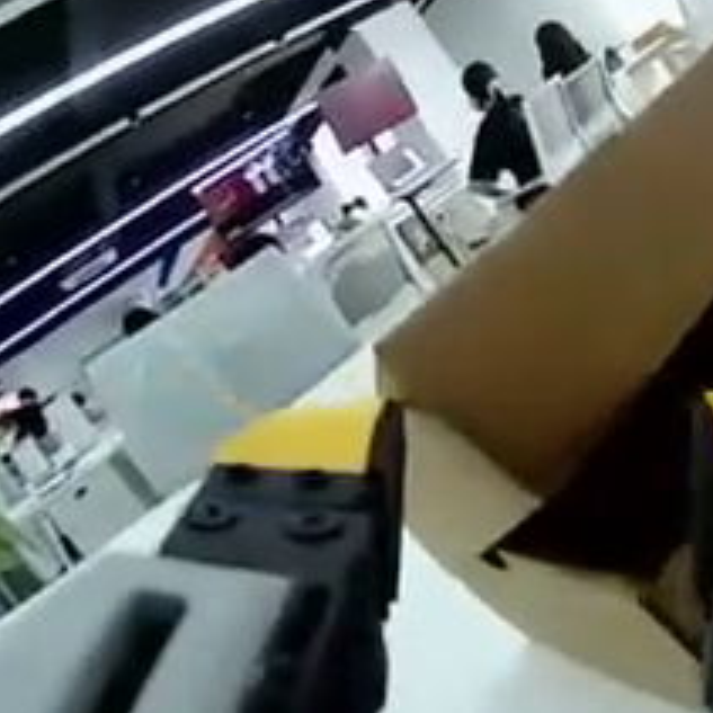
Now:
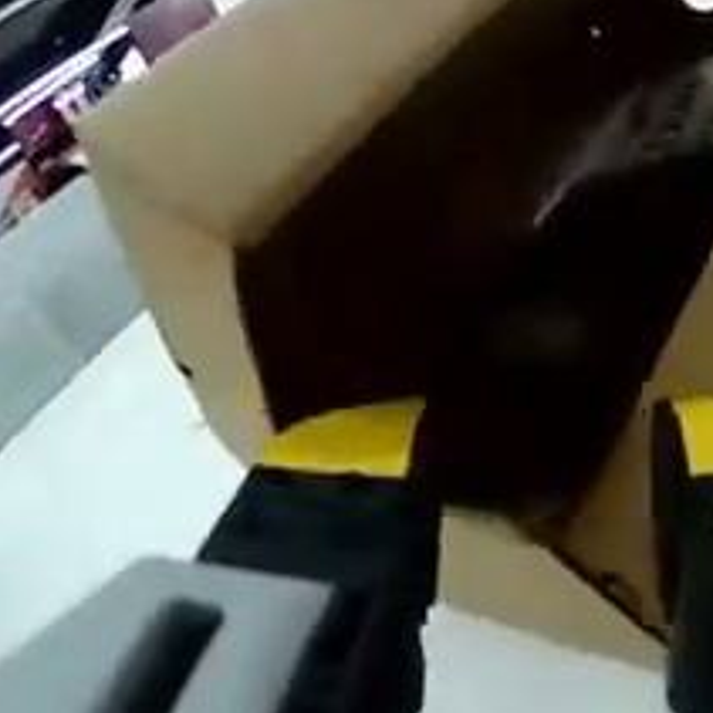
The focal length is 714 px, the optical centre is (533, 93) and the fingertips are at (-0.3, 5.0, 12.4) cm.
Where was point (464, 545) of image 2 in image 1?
[560, 592]
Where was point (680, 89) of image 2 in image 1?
out of view
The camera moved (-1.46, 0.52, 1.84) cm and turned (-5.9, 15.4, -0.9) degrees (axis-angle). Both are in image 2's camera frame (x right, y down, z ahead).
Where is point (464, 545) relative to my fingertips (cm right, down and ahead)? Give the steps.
In image 1: (560, 592)
Lens distortion: too large to triangulate
Depth by eye: about 13.1 cm
Right of the camera: about -1.5 cm
Down from the camera: about 9.8 cm
From the fingertips = (right, down, depth) - fingertips = (-1.5, 9.8, 13.1) - (-0.3, 5.0, 12.4) = (-1.2, 4.8, 0.7) cm
Would closing now pinch that exact spot? no
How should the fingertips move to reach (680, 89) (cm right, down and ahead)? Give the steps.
In image 1: out of view, so can't triangulate
Depth by eye: about 33.5 cm
Right of the camera = (x - centre x) * depth / focal length = (680 - 533) * 33.5 / 714 = 6.9 cm
Down from the camera = (y - centre y) * depth / focal length = (89 - 93) * 33.5 / 714 = -0.2 cm
From the fingertips = (right, down, depth) - fingertips = (6.9, -0.2, 33.5) - (-0.3, 5.0, 12.4) = (7.2, -5.2, 21.1) cm
Would closing now pinch that exact spot? no
